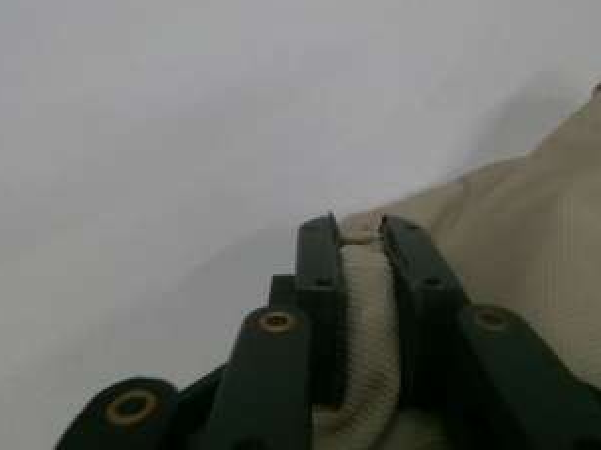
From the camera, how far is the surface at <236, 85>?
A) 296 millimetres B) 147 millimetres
B
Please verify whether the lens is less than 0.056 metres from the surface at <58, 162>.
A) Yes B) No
B
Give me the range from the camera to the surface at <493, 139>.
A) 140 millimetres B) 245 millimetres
A
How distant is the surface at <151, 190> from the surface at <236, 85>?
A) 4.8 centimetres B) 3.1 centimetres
A
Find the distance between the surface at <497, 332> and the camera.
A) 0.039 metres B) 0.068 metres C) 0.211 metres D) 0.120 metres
B
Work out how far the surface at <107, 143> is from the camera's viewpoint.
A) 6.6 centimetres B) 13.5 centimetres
B
